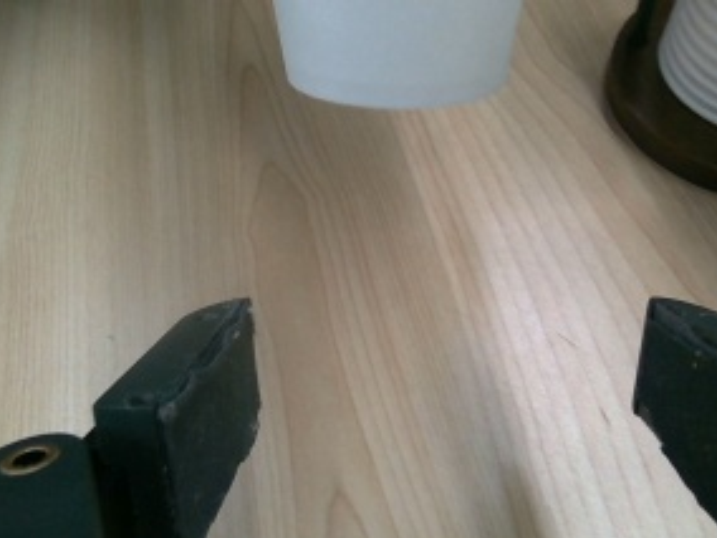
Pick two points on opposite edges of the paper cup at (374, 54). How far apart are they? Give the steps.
True size ≈ 4.8 cm
Edge pixels: (284, 54), (511, 54)
Size in pixels = 511 - 284 = 227 px
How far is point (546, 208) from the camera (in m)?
0.19
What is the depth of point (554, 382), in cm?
16.5
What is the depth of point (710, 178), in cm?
18.8
